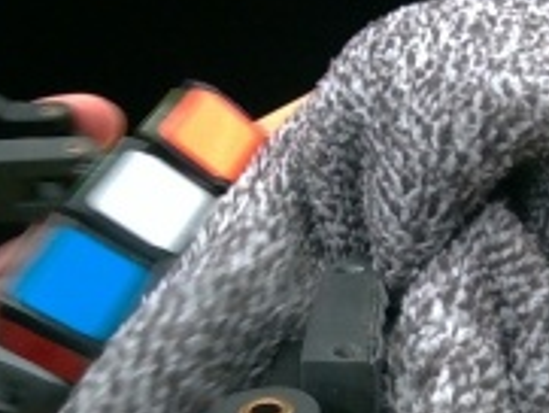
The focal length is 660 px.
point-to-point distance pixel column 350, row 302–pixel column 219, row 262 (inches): 0.7
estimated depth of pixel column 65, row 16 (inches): 38.7
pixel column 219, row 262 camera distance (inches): 3.4
